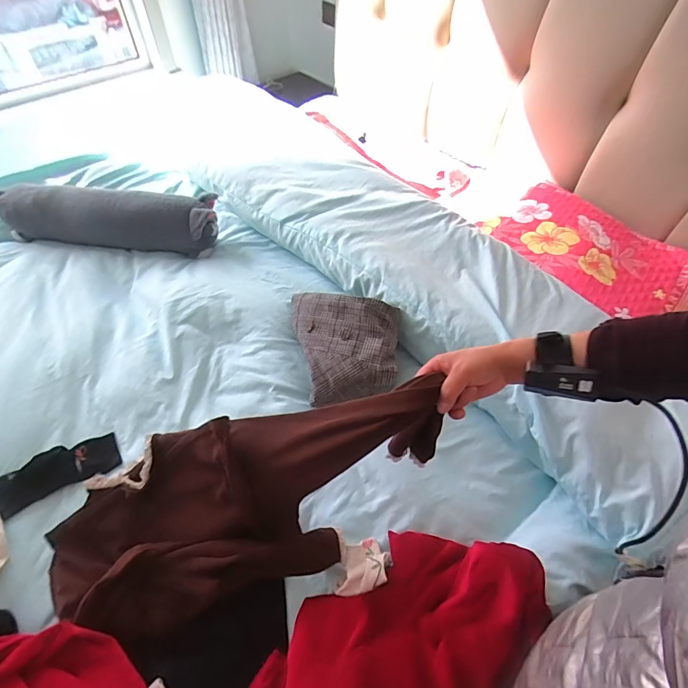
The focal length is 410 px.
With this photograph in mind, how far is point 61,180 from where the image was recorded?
1263 mm

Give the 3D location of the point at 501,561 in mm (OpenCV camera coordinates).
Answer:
(228, 315, 593)

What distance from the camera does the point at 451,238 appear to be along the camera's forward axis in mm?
936

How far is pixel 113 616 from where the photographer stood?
1.811 feet

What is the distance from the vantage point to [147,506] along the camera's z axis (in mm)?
648

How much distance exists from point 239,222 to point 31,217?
536mm

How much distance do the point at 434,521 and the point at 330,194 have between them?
31.32 inches

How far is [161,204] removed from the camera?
3.395 ft

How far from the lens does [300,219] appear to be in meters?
1.03

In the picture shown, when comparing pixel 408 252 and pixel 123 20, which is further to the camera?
pixel 123 20

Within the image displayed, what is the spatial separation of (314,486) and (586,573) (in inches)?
17.54

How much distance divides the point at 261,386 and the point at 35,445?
41.1cm

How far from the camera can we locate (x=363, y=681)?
1.322 ft

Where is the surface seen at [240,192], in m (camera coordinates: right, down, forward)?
(-0.287, -0.418, 1.130)

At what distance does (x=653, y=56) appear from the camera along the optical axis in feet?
3.04

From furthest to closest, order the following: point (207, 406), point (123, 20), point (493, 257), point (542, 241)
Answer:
point (123, 20), point (542, 241), point (493, 257), point (207, 406)

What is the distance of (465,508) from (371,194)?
75.3cm

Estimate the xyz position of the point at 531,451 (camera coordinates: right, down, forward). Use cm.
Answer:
(34.0, 19.6, 74.2)

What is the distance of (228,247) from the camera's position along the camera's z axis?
1.12 meters

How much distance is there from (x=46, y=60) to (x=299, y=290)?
2125 mm

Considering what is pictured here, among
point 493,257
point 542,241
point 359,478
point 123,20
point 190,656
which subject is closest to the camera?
point 190,656

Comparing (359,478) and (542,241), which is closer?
(359,478)

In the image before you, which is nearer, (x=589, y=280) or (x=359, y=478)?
(x=359, y=478)
